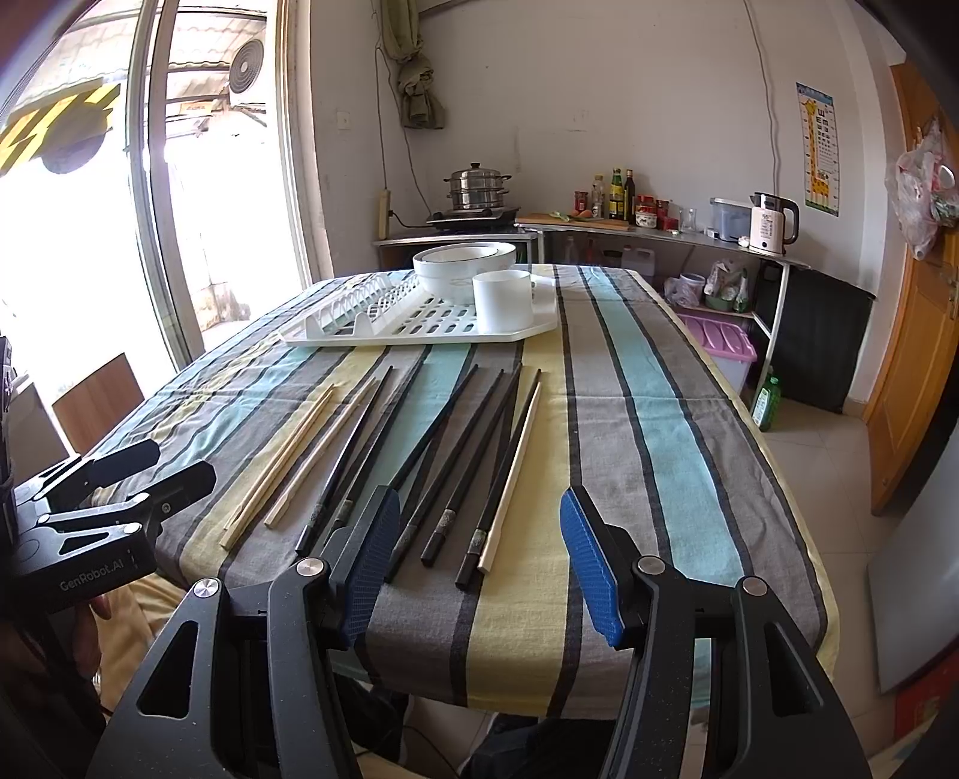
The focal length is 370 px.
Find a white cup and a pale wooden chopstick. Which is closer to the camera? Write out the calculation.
White cup: at (504, 293), depth: about 38.5 cm
Pale wooden chopstick: at (331, 434), depth: about 28.0 cm
Compare the depths: 28.0 < 38.5
Answer: pale wooden chopstick
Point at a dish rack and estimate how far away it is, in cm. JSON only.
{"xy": [401, 314], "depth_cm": 50.4}
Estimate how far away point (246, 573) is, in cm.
17.1
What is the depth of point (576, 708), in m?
0.131
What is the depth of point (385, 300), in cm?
59.1
